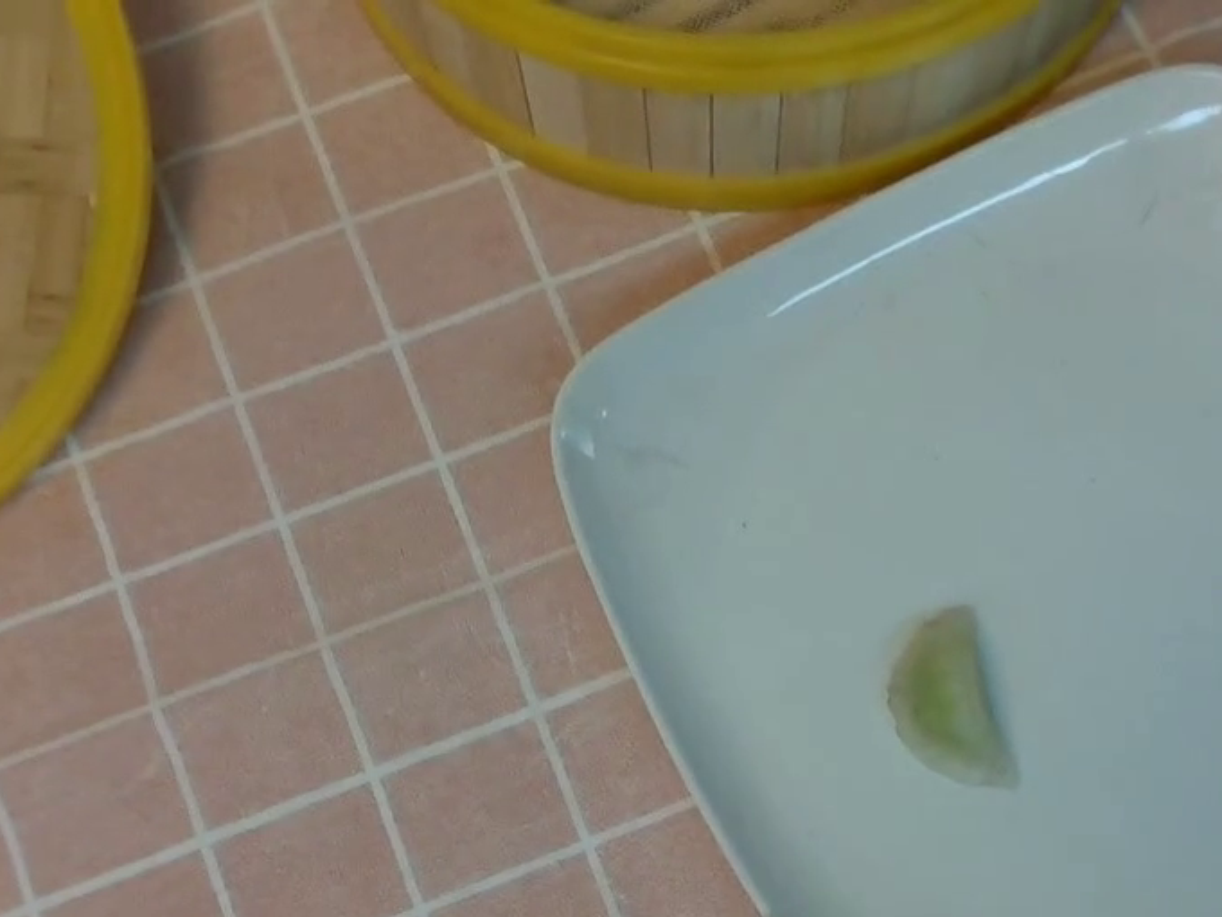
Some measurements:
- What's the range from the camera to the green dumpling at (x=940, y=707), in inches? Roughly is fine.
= 17
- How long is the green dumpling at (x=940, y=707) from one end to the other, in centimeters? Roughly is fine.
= 4
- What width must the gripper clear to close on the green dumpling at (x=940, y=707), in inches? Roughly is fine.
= 1
